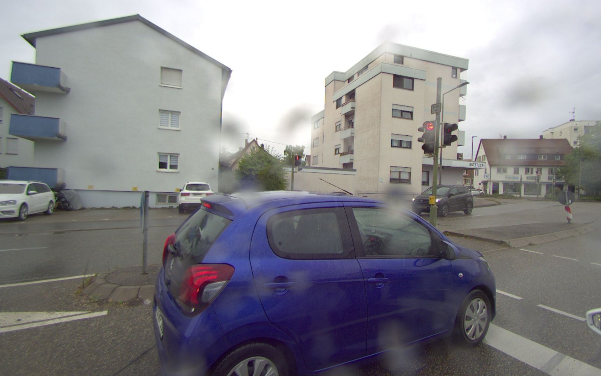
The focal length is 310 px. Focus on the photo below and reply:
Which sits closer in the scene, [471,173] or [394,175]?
[394,175]

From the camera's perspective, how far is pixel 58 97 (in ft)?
58.2

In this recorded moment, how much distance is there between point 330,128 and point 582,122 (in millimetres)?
63654

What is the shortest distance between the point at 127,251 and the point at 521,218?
21197 mm

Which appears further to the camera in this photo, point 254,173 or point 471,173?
point 471,173

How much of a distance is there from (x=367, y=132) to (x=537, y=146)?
58.9 metres

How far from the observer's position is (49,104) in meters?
17.6

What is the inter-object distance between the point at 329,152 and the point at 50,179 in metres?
28.9

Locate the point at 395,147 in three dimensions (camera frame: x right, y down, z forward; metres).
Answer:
(8.95, -3.99, 29.90)

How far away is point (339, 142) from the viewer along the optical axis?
121 ft

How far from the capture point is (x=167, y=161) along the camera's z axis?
19913 millimetres

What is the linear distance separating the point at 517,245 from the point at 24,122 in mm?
22417

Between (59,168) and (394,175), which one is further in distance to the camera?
(394,175)

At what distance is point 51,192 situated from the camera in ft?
47.5

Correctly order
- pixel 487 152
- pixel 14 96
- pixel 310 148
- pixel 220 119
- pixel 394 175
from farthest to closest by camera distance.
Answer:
pixel 487 152 > pixel 310 148 > pixel 14 96 > pixel 394 175 > pixel 220 119

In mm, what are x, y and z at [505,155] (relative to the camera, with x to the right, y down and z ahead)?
(44760, -7292, 67982)

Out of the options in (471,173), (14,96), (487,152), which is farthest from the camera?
(471,173)

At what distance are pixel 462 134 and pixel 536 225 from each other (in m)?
27.0

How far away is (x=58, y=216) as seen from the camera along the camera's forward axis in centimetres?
1241

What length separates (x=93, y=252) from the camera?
59.9 ft

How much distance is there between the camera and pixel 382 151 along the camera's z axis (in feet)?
96.6

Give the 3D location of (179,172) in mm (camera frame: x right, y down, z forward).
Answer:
(-7995, -1099, 19960)

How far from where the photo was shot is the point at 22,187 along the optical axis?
39.2 feet
